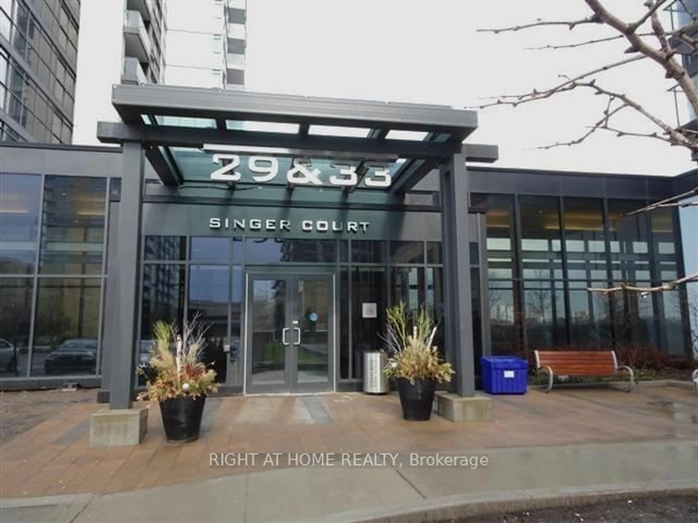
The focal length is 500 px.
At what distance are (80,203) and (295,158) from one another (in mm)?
6097

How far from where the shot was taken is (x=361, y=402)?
9203 millimetres

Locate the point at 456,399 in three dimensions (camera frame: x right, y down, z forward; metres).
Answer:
(1.61, 2.06, 7.47)

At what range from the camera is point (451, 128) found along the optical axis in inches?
296

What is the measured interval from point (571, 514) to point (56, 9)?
124 feet

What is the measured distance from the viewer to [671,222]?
14.7 m

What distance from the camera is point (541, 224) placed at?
44.8 feet

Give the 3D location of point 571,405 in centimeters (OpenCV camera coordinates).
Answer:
(398, 258, 896)

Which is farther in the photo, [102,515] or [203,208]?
[203,208]

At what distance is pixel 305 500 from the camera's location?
4301mm

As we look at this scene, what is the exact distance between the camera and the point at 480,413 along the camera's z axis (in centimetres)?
745

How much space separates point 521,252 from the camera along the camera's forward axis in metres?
13.4

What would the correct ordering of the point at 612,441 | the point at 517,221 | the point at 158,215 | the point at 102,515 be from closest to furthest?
the point at 102,515, the point at 612,441, the point at 158,215, the point at 517,221

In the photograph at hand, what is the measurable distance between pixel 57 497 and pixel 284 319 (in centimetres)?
605

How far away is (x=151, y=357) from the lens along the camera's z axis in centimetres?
774

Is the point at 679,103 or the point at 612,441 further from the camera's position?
the point at 679,103

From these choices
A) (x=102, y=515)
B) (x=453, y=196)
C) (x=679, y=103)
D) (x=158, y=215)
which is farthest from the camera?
(x=679, y=103)

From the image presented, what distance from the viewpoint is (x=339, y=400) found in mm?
9453

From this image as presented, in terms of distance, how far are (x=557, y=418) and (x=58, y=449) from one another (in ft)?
23.1

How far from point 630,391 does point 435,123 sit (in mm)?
7342

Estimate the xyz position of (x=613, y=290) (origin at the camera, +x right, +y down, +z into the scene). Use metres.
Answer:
(1.52, 0.16, 2.87)

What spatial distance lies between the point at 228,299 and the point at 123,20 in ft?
99.2

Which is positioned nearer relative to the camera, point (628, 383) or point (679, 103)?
point (628, 383)
